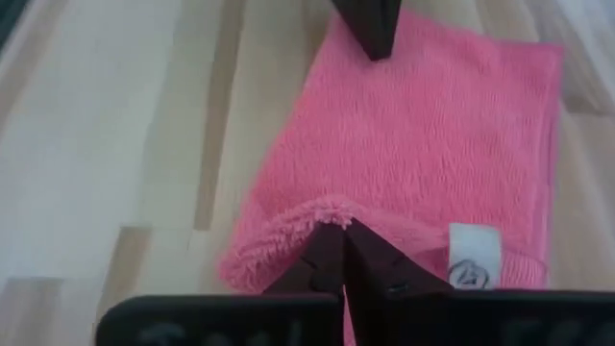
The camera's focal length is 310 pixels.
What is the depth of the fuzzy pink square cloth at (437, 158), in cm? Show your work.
True span ~ 16.6 cm
Edge pixels: (272, 147), (553, 166)
Apparent span = sqrt((553 - 272)**2 + (166 - 147)**2) = 282 px
Depth = focal length * true span / apparent span = 310 * 16.6 / 282 = 18.2 cm
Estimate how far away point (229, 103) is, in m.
0.184
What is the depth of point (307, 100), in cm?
18.7
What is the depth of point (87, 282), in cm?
14.0
